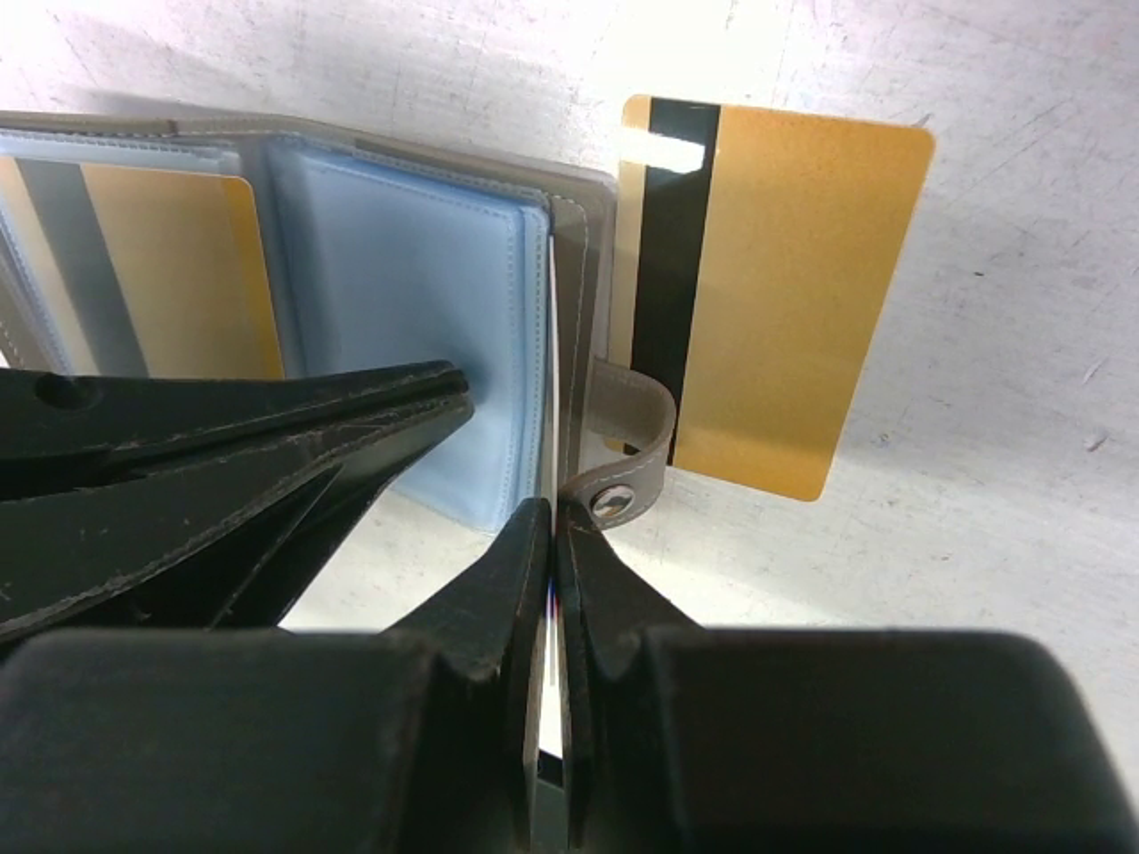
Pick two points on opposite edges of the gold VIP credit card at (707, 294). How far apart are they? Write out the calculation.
Physical size: about 5.3 cm
Opposite edges: (615, 284), (878, 315)
Apparent size = sqrt((878 - 615)^2 + (315 - 284)^2) = 265 px
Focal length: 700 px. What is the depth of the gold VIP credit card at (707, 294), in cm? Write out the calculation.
Distance = focal length * physical size / apparent size = 700 * 5.3 / 265 = 14.0 cm
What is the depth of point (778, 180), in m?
0.126
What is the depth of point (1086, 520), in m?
0.143
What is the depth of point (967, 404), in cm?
13.8
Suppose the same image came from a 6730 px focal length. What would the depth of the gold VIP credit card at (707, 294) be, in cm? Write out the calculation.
Distance = focal length * physical size / apparent size = 6730 * 5.3 / 265 = 134.6 cm
